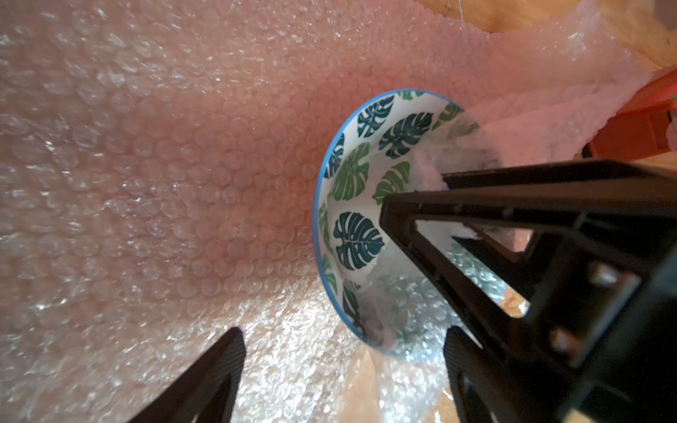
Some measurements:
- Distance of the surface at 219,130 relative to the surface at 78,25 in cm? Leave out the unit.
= 7.2
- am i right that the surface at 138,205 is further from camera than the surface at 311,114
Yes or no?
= no
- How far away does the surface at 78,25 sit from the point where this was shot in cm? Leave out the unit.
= 11.1
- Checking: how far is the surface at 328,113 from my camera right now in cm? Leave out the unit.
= 15.7
